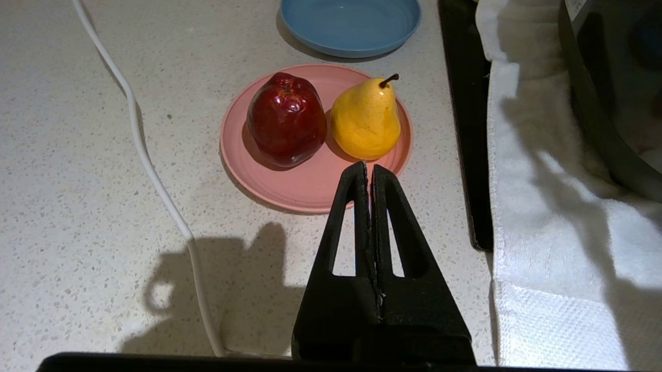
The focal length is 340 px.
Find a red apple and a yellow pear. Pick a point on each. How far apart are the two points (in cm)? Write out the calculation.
Red apple: at (286, 120), depth ~ 25.9 cm
Yellow pear: at (364, 110), depth ~ 27.4 cm
Offset in the image plane ~ 6.3 cm
Depth offset = 27.4 - 25.9 = 1.5 cm
Total distance = sqrt(offset in the image plane**2 + depth offset**2) = sqrt(6.3**2 + 1.5**2) = 6.5 cm
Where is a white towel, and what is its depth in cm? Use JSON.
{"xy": [577, 235], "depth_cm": 29.5}
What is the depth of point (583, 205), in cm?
31.3
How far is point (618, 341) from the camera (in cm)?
25.4
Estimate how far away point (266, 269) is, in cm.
26.6
